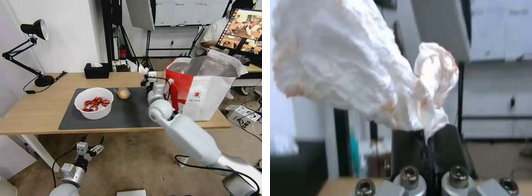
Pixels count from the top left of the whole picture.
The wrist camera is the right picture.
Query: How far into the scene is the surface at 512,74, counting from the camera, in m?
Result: 2.765 meters.
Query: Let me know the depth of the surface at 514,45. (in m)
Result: 2.633 meters.
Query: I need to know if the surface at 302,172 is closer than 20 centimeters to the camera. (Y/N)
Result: N.
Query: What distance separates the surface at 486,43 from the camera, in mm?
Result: 2651 millimeters.
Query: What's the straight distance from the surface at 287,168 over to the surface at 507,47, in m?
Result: 2.654 meters.
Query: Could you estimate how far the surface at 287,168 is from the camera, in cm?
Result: 55.0 centimeters.
